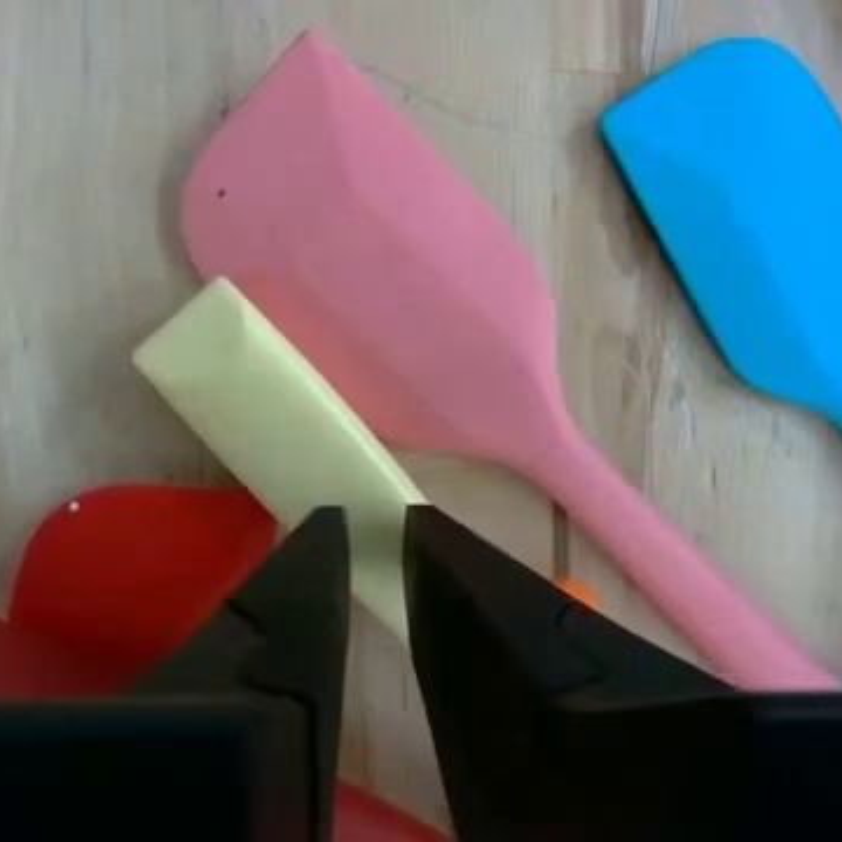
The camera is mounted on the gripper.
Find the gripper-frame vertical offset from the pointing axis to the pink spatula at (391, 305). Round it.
3 cm up
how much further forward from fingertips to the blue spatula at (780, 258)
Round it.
3 cm
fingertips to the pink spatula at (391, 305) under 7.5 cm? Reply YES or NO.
YES
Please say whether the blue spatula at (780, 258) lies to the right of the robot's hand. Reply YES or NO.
YES
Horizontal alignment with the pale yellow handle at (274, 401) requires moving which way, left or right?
left
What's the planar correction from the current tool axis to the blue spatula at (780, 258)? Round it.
6 cm to the right / 4 cm up
